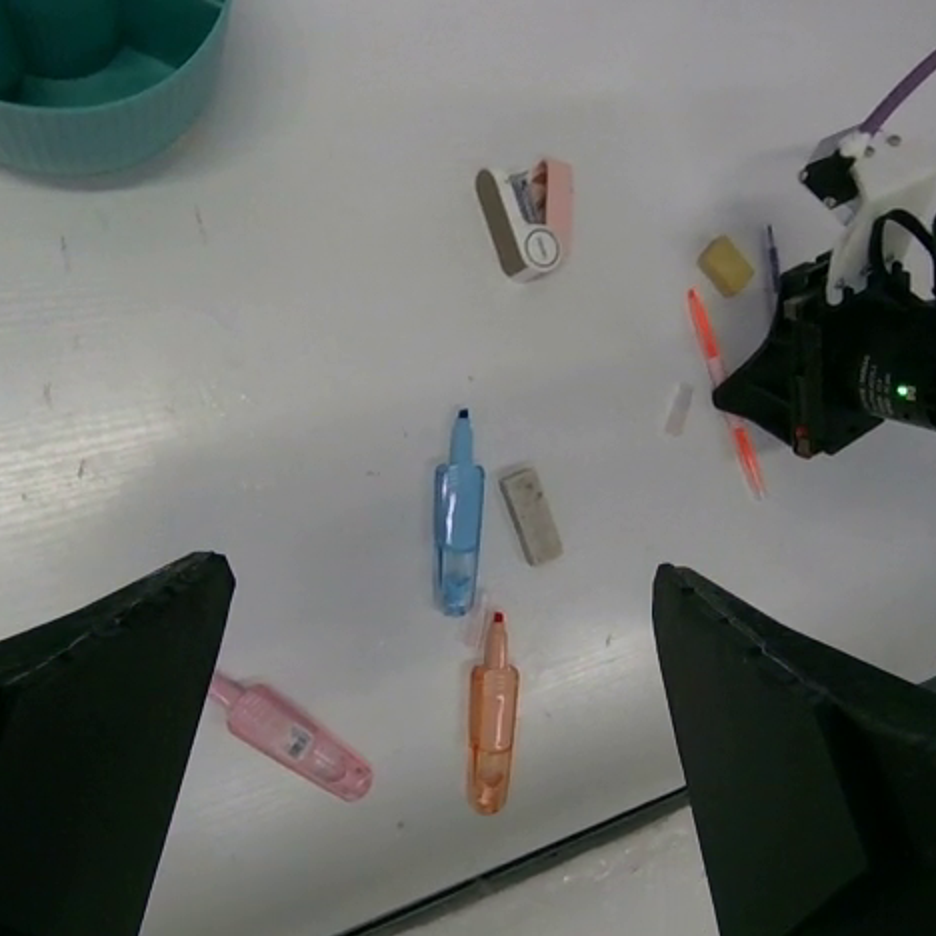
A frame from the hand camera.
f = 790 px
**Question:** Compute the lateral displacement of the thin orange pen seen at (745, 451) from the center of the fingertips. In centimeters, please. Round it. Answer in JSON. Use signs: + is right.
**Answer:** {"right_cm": 19}

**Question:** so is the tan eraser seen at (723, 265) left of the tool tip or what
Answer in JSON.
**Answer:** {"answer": false}

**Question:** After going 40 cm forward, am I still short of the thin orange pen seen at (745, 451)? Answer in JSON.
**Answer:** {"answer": false}

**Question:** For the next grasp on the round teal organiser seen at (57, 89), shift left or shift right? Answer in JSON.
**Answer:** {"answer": "left"}

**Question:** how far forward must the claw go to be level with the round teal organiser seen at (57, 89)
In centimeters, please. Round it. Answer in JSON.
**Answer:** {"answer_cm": 27}

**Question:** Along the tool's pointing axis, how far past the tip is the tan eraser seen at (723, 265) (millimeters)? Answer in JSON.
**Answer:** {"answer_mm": 343}

